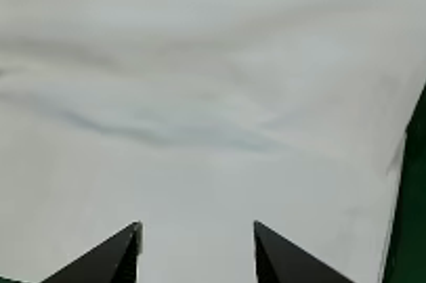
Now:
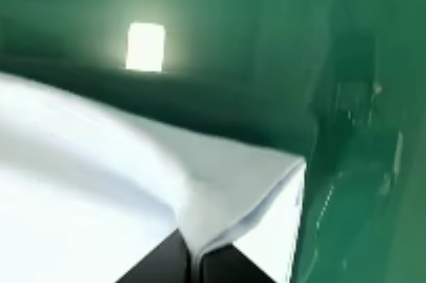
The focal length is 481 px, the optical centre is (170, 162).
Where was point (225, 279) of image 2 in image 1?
on the gripper
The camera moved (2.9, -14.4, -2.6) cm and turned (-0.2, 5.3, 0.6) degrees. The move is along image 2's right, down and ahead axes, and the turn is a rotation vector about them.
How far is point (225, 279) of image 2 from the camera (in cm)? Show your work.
Match in image 1: it moves with the camera, so can't triangulate
Depth by eye ≈ 12.0 cm
